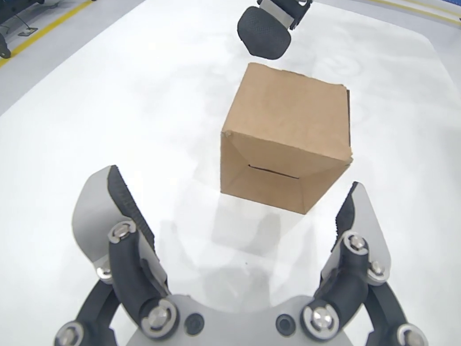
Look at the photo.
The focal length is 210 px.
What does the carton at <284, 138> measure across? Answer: Roughly 8.0 cm.
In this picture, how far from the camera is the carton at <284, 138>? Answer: I'd say 13.0 cm.
